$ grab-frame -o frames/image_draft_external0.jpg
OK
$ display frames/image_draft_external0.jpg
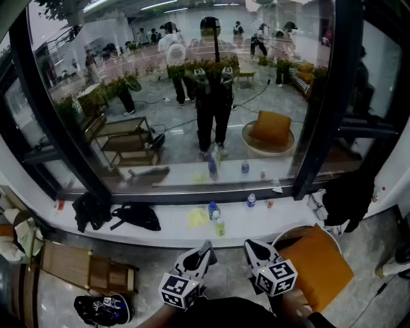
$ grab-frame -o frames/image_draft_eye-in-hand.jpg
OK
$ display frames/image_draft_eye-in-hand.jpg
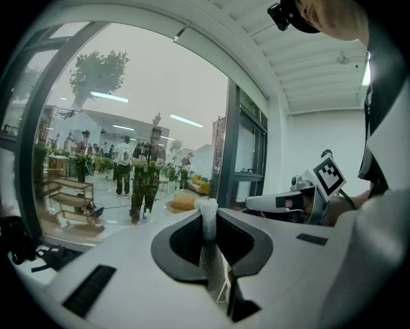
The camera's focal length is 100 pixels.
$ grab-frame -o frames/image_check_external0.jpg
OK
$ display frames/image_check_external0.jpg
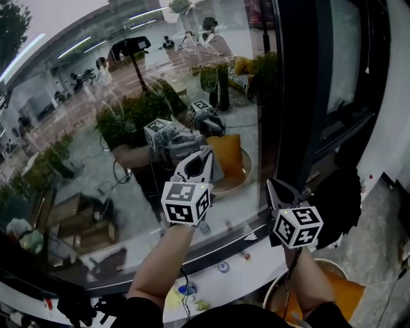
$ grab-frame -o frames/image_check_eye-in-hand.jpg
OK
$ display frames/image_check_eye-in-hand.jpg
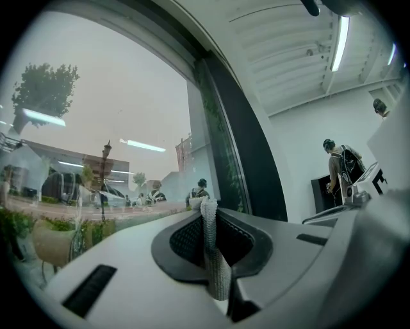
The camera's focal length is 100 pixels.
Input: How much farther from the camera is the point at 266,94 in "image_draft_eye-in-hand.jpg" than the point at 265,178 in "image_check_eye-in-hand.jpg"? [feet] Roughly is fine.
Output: 4
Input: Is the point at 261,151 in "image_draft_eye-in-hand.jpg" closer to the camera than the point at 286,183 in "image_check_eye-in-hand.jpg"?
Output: No
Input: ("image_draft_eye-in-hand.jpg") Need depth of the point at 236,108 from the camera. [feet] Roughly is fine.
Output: 3
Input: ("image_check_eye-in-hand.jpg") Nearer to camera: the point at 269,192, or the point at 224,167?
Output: point at 269,192
